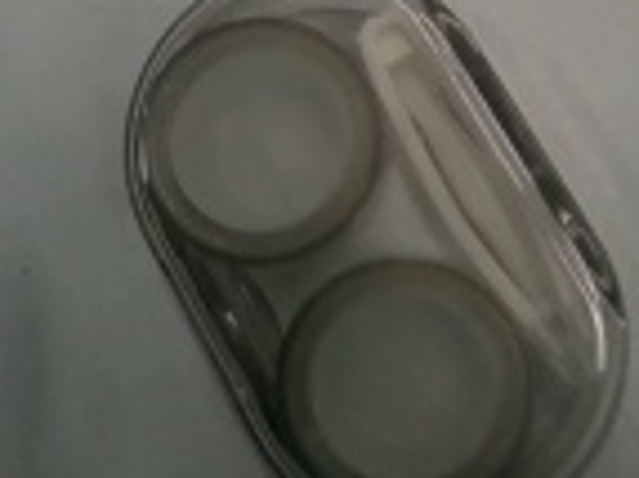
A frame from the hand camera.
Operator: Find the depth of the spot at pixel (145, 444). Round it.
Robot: The camera is separated from the spot at pixel (145, 444) by 12 centimeters.
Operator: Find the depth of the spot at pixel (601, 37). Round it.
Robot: The camera is separated from the spot at pixel (601, 37) by 12 centimeters.
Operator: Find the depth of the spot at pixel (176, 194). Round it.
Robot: The camera is separated from the spot at pixel (176, 194) by 11 centimeters.
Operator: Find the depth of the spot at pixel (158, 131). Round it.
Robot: The camera is separated from the spot at pixel (158, 131) by 11 centimeters.
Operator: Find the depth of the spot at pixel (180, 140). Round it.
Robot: The camera is separated from the spot at pixel (180, 140) by 11 centimeters.
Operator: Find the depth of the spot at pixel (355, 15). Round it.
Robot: The camera is separated from the spot at pixel (355, 15) by 10 centimeters.
